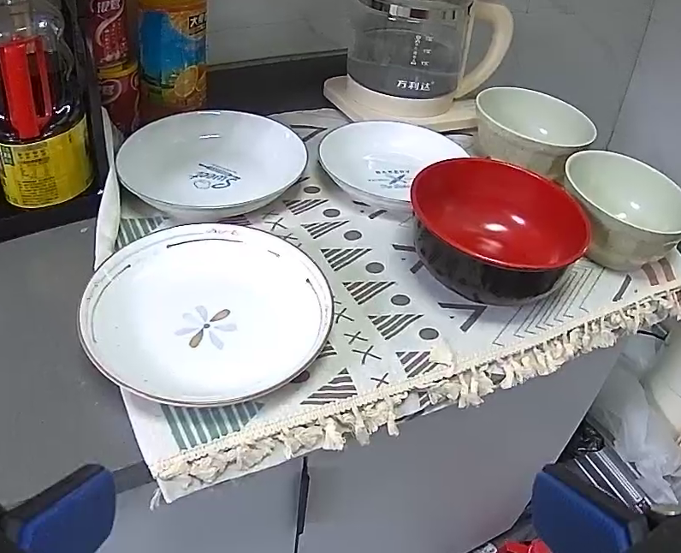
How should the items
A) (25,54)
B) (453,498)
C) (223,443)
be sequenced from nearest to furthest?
(223,443) < (25,54) < (453,498)

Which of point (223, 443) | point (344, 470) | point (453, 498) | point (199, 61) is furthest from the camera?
point (453, 498)

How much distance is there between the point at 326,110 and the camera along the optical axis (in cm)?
80.6

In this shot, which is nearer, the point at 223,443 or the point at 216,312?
the point at 223,443

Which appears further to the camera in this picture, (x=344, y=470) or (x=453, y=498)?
(x=453, y=498)

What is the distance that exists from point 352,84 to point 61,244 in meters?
0.413

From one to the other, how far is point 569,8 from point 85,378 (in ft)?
3.355

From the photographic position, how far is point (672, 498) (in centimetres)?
99.4

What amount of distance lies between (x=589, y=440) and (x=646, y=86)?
762 millimetres

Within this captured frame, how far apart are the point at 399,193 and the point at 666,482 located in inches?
30.67

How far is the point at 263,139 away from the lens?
698 mm

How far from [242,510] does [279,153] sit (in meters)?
0.372

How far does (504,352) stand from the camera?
53.0cm

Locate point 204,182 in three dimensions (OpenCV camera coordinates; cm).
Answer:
(-14.4, -10.0, 66.1)

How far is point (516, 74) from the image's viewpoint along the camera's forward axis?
1.092 metres

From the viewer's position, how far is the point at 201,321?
502 mm

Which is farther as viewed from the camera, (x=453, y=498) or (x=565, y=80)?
(x=565, y=80)

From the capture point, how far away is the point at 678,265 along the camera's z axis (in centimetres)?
65.6

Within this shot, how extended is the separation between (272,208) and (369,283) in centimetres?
13.9

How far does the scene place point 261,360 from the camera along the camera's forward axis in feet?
1.560

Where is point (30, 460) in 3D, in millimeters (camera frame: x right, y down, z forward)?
(-218, 127, 396)

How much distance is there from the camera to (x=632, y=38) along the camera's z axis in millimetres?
1182

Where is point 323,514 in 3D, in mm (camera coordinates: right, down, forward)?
(-17, 246, 629)
